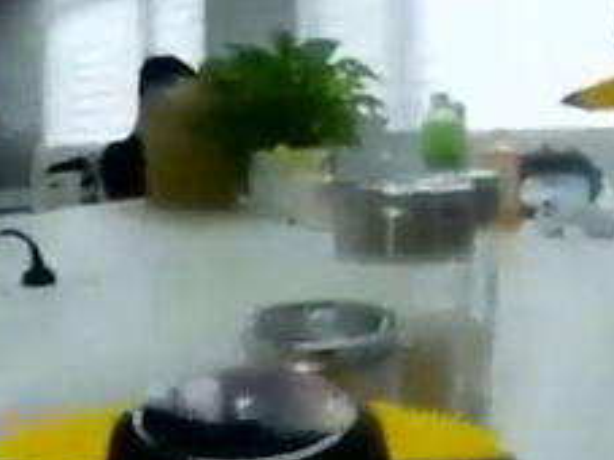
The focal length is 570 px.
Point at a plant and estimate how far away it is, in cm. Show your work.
Position in the image: (285, 90)
Edge pixels: (206, 111), (376, 76)
Span in the image = √((376 − 206)² + (111 − 76)²) = 174 px
Actual span ≈ 34.9 cm
Depth = focal length × actual span ÷ span in the image = 570 × 34.9 ÷ 174 = 114.3 cm
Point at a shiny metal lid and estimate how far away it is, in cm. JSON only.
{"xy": [231, 434], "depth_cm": 9.2}
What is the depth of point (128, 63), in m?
3.75
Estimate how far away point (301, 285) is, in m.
0.54
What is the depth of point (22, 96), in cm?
449.0
